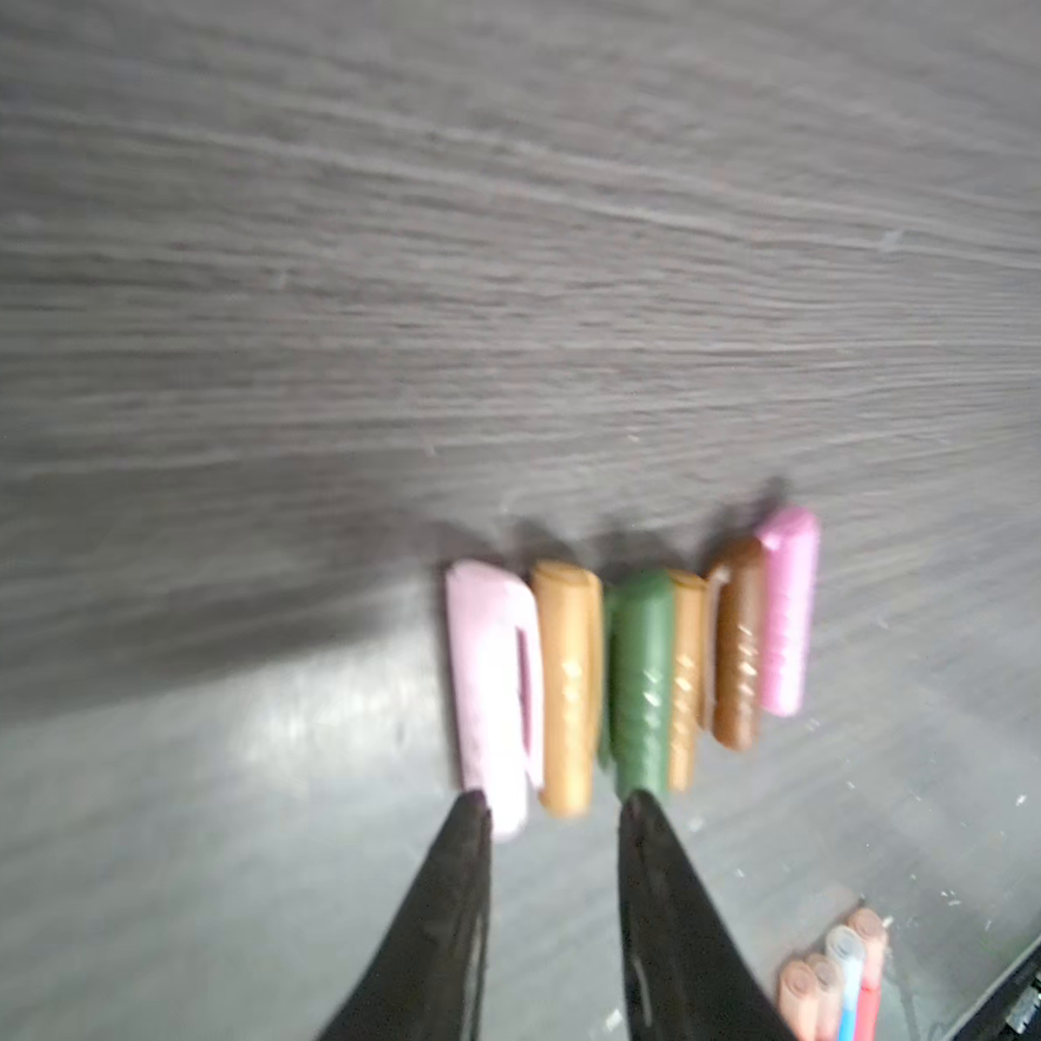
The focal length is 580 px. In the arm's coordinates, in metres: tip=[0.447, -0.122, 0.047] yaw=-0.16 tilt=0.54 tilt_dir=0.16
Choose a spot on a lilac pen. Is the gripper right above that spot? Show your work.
Lilac pen: pixel (492, 626)
Going straight down, the gripper lands at: (479, 734)
Error right in the picture ≈ 0.004 m
Error up in the picture ≈ 0.022 m
Picture right, in the arm's axes = (cos(yaw), sin(yaw)) = (cos(-0.16), sin(-0.16)) = (0.987, -0.159)
Picture up, in the arm's axes = (-sin(yaw), cos(yaw)) = (0.159, 0.987)
Move = error right · picture right + error up · picture up = 0.004 · (0.987, -0.159) + 0.022 · (0.159, 0.987) = (0.007, 0.021) m
Target = tip + move = (0.447, -0.122) + (0.007, 0.021) = (0.454, -0.101) m
Length of the move = √(0.007² + 0.021²) = 0.022 m
Lined up (within 0.02 m)? 0.022 ≥ 0.02, so no
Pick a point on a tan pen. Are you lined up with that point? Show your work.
Tan pen: pixel (567, 591)
Going straight down, the gripper lands at: (479, 734)
Error right in the picture ≈ 0.020 m
Error up in the picture ≈ 0.025 m
Picture right, in the arm's axes = (cos(yaw), sin(yaw)) = (cos(-0.16), sin(-0.16)) = (0.987, -0.159)
Picture up, in the arm's axes = (-sin(yaw), cos(yaw)) = (0.159, 0.987)
Move = error right · picture right + error up · picture up = 0.020 · (0.987, -0.159) + 0.025 · (0.159, 0.987) = (0.024, 0.021) m
Target = tip + move = (0.447, -0.122) + (0.024, 0.021) = (0.471, -0.101) m
Length of the move = √(0.024² + 0.021²) = 0.032 m
Lined up (within 0.02 m)? 0.032 ≥ 0.02, so no
